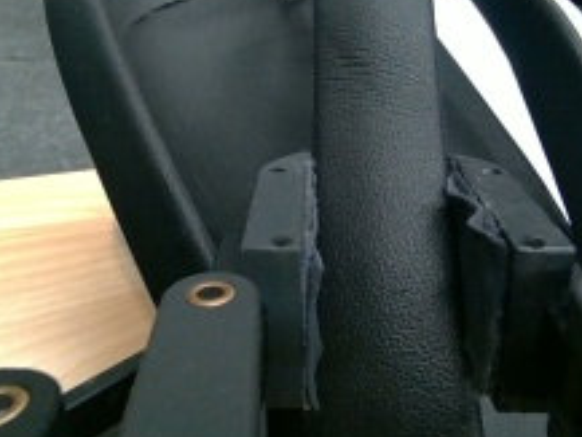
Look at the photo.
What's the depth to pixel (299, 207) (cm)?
8.5 cm
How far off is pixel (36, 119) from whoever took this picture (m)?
1.127 m
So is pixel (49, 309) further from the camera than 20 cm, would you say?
yes
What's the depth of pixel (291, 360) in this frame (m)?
0.077 m
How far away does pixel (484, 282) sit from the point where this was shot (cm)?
8.2 cm
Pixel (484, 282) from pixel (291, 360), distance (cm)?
2.9 cm
